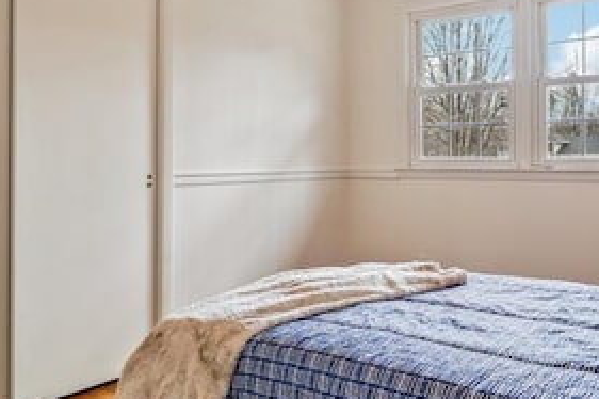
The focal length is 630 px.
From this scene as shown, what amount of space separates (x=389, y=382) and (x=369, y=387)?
0.05 metres

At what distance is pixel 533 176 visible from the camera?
354 centimetres

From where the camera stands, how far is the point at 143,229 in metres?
3.43

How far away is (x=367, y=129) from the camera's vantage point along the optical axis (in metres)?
4.41

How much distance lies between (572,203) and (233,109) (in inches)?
80.2

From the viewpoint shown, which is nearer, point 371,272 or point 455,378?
point 455,378

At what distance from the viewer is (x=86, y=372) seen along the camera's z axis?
10.7ft

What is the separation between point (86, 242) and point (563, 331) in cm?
234

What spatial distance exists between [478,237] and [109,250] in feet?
6.79

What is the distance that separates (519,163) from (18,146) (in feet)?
8.45

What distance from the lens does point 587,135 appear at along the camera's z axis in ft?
11.1

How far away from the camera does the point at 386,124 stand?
4.30 meters

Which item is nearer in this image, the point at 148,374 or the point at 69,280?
the point at 148,374

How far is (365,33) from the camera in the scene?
4373mm

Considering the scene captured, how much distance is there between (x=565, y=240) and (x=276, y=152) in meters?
1.85

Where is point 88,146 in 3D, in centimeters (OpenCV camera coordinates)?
(-95, -26, 318)

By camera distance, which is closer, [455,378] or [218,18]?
[455,378]

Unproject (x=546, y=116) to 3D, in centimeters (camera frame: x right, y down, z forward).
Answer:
(149, -50, 354)

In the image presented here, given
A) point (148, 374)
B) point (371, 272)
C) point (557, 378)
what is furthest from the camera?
point (371, 272)

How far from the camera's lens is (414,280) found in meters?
2.13

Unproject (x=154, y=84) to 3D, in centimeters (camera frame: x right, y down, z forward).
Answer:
(-71, -60, 342)

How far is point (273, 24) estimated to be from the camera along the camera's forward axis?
399 cm

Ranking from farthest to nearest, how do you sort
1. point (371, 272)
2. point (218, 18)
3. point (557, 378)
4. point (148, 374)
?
point (218, 18), point (371, 272), point (148, 374), point (557, 378)
